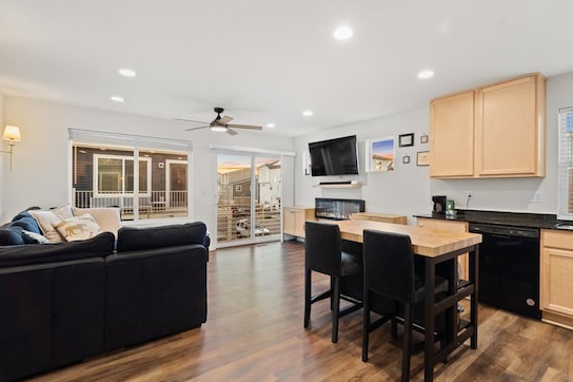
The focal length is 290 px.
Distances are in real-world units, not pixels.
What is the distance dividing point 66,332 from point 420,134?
4760mm

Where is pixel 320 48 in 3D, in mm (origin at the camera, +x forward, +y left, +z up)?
(2596, -317, 1302)

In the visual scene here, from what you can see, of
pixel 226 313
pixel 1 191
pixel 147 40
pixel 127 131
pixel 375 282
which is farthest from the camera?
pixel 127 131

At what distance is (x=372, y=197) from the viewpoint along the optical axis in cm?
534

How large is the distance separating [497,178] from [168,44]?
13.2ft

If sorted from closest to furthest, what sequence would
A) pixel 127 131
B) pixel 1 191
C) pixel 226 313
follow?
1. pixel 226 313
2. pixel 1 191
3. pixel 127 131

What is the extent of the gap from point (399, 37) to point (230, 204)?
197 inches

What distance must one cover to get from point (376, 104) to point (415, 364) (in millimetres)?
3461

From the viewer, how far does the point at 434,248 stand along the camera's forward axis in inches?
70.9

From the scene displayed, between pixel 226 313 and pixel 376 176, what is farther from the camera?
pixel 376 176

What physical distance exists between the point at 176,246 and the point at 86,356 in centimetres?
97

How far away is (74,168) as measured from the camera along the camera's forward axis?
499cm

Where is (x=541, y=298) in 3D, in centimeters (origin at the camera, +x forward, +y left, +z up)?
(273, -251, -105)

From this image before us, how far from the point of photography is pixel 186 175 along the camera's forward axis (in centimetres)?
597

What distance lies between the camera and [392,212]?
4967mm

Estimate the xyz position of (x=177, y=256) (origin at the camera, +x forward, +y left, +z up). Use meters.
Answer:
(2.59, 0.95, -0.57)

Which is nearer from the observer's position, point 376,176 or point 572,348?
point 572,348

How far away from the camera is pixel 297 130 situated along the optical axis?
6.41 m

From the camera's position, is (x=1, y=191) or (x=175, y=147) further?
(x=175, y=147)

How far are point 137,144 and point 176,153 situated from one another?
0.75m

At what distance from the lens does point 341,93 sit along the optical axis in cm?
387

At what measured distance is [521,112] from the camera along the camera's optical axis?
122 inches

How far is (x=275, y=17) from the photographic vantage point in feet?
7.06
